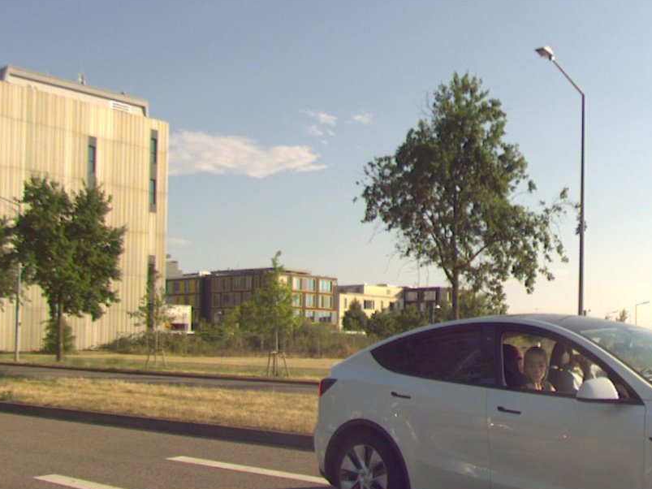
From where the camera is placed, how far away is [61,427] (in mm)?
14150

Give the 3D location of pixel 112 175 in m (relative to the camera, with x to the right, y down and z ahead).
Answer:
(-20.32, -6.35, 86.31)

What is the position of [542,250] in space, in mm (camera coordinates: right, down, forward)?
(7786, 160, 28386)

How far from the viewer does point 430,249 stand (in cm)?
3231

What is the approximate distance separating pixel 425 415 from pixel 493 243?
2271cm

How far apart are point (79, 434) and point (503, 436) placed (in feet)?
30.9

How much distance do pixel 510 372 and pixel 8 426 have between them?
11.3 meters

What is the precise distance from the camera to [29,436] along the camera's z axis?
13.0 metres

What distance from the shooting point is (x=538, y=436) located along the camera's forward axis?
509cm

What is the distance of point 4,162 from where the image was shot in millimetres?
79606

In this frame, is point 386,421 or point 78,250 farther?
point 78,250

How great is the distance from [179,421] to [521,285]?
50.4 feet

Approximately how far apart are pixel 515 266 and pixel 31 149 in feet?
201

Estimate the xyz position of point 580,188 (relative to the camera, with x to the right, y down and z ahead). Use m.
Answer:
(8.15, -1.82, 25.30)

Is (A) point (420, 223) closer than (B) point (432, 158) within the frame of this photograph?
No

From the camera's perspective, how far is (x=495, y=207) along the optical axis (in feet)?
86.7

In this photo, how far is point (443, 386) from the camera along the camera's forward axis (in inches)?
230

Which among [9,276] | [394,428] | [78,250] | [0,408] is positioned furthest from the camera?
[9,276]

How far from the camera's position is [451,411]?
5.68 m

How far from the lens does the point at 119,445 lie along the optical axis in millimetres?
11641

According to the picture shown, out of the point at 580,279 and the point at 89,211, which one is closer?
the point at 580,279

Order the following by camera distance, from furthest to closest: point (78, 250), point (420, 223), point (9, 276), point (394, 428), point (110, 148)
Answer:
point (110, 148) > point (9, 276) > point (78, 250) > point (420, 223) > point (394, 428)

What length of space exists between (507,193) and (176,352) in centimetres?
5900
